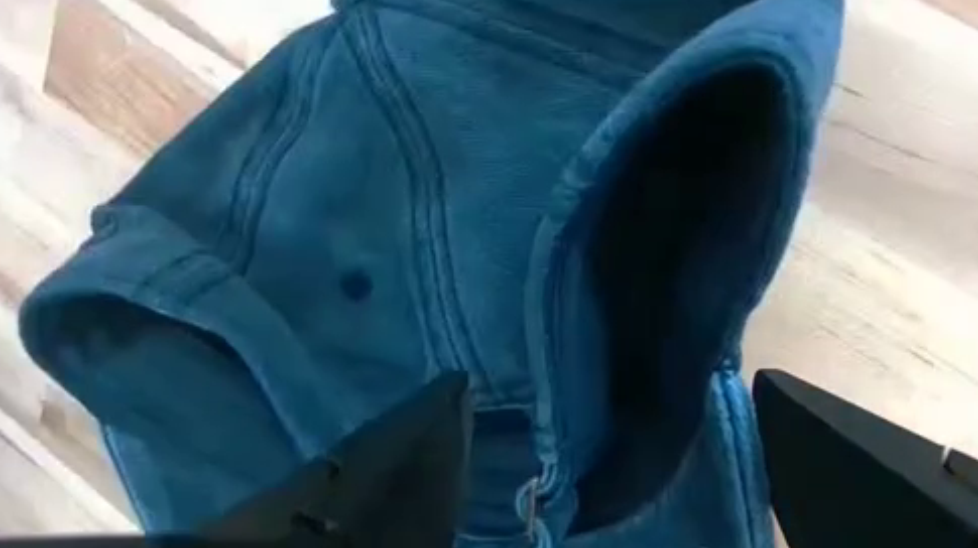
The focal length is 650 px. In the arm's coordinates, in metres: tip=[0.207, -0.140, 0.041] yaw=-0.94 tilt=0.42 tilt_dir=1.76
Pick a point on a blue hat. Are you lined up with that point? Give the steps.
Blue hat: at (482, 188)
Spot straight below the gripper: (664, 349)
Offset right in the image ≈ -0.041 m
Offset up in the image ≈ 0.032 m
Image right, in the arm's axes = (cos(yaw), sin(yaw)) = (cos(-0.94), sin(-0.94)) = (0.590, -0.808)
Image up, in the arm's axes = (-sin(yaw), cos(yaw)) = (0.808, 0.590)
Move = offset right × image right + offset up × image up = -0.041 × (0.590, -0.808) + 0.032 × (0.808, 0.590) = (0.002, 0.052) m
Goal = tip + move = (0.207, -0.140) + (0.002, 0.052) = (0.209, -0.088) m
Distance to move = √(0.002² + 0.052²) = 0.052 m
Lined up (within 0.02 m)? 0.052 ≥ 0.02, so no
